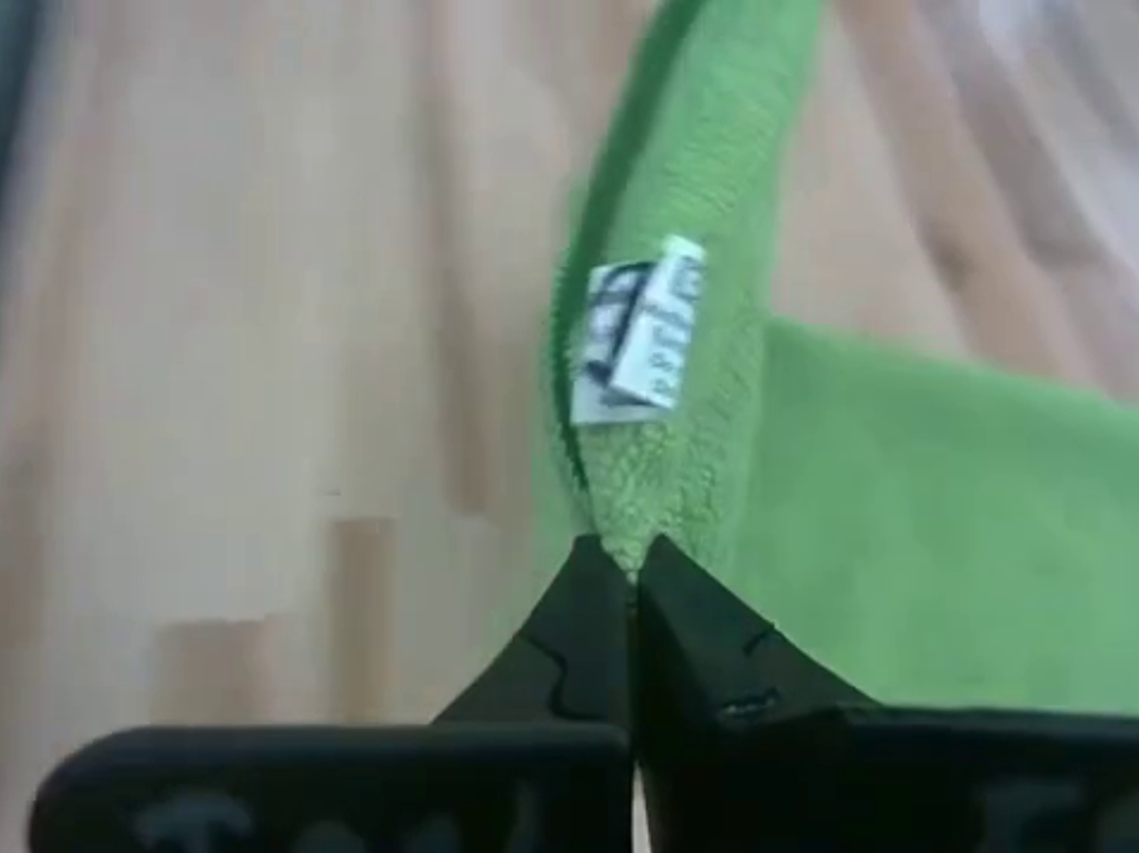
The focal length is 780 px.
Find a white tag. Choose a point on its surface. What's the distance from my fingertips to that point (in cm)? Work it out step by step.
Where the fingertips would meet: pixel (609, 564), depth: about 10.9 cm
White tag: pixel (656, 344), depth: about 11.7 cm
Forward = object depth - fingertip depth = 11.7 - 10.9 = 0.8 cm
Right of the fingertips: about 0.8 cm
Down from the fingertips: about -3.2 cm
Straight-line distance = sqrt(forward^2 + right^2 + down^2) = sqrt(0.8^2 + 0.8^2 + (-3.2)^2) = 3.4 cm
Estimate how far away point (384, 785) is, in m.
0.035
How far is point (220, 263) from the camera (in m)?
0.248
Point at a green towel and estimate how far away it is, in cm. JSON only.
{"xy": [1004, 539], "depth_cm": 24.6}
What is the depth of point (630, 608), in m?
0.085
